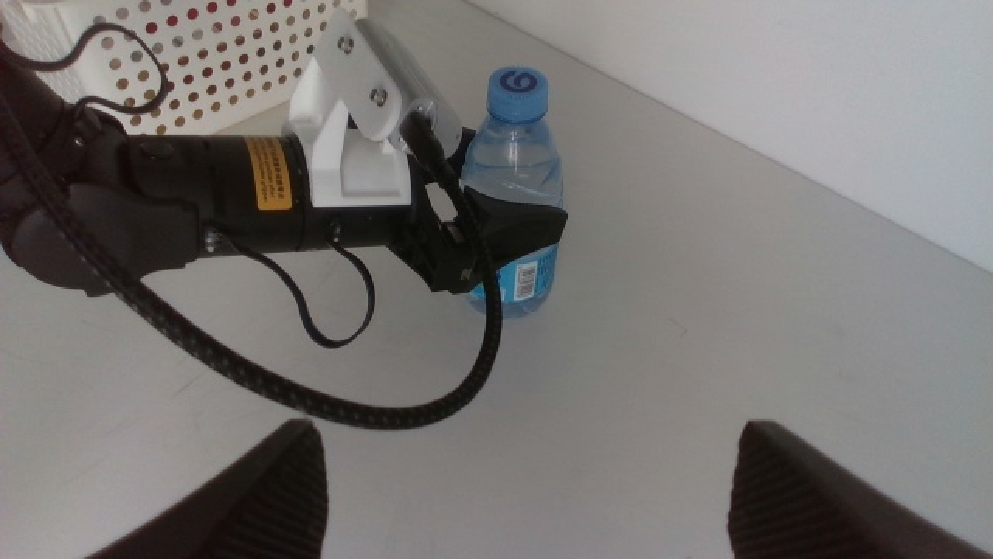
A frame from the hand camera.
[request] With fingers that open to 1 centimetre, is the blue cap at <518, 84> too wide for the gripper to close around it?
[reply] Yes
[request] Considering the location of the bottle at <512, 171>, what displacement along the camera's left/right, up/down and forward/back would the blue cap at <518, 84> need to reach it? [centimetres]
[reply] Left 0.3 centimetres, then down 4.3 centimetres, then forward 1.6 centimetres
